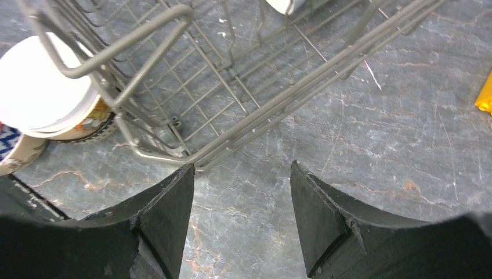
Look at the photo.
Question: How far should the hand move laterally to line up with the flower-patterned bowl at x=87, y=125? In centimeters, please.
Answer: That's 16.7 cm left.

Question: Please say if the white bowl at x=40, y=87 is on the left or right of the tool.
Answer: Left for the white bowl at x=40, y=87.

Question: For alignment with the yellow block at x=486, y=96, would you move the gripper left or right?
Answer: For the yellow block at x=486, y=96, it's right.

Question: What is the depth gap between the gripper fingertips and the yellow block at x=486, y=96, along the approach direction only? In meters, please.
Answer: Around 0.167 m forward.

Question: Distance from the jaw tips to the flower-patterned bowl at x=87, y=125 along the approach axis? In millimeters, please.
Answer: Around 100 mm forward.

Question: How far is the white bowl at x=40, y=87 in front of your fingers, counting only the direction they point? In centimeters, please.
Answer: About 12.1 cm along the axis.

